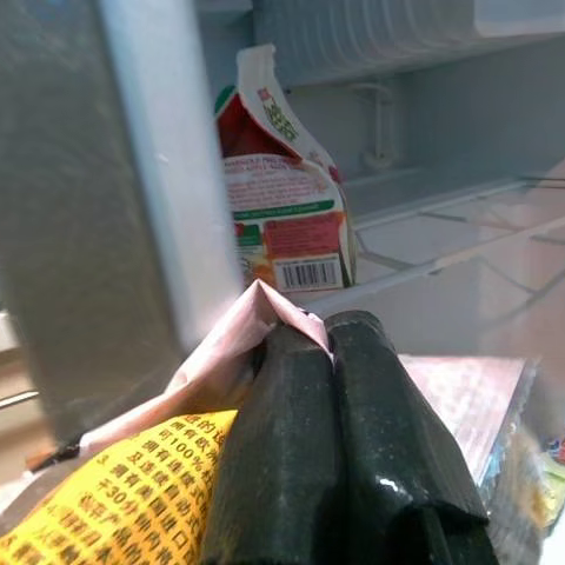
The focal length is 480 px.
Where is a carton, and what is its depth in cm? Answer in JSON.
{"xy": [281, 195], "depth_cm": 17.6}
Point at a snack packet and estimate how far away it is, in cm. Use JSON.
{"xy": [117, 493], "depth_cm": 6.2}
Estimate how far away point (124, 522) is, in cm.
6.0
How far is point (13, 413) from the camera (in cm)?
45.8
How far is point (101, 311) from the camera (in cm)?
9.4
